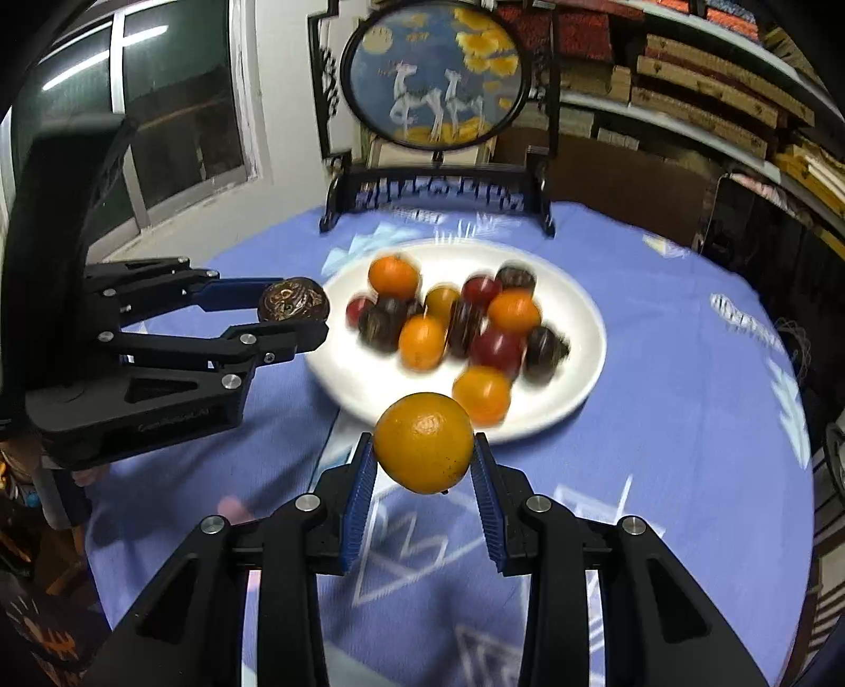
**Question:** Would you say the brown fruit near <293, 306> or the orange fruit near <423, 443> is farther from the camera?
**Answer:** brown fruit

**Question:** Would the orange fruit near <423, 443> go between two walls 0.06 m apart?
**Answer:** Yes

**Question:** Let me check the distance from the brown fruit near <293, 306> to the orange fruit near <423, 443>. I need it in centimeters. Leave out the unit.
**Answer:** 10

